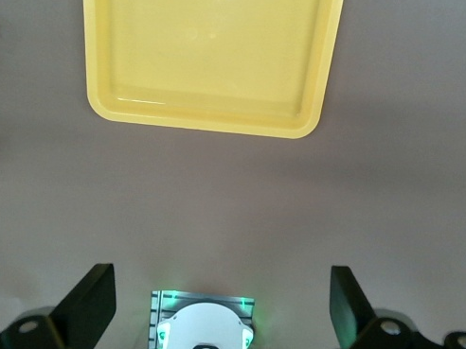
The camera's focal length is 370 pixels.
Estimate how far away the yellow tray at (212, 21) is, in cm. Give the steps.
Real size ≈ 33.1 cm
Edge pixels: (84, 13), (334, 39)
Size in pixels = √((334 - 84)² + (39 - 13)²) = 251 px
Distance from the camera = focal length · real size / size in pixels = 370 · 33.1 / 251 = 48.8 cm
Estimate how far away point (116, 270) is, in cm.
66.3
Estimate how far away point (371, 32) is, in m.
0.523
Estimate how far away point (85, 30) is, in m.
0.478
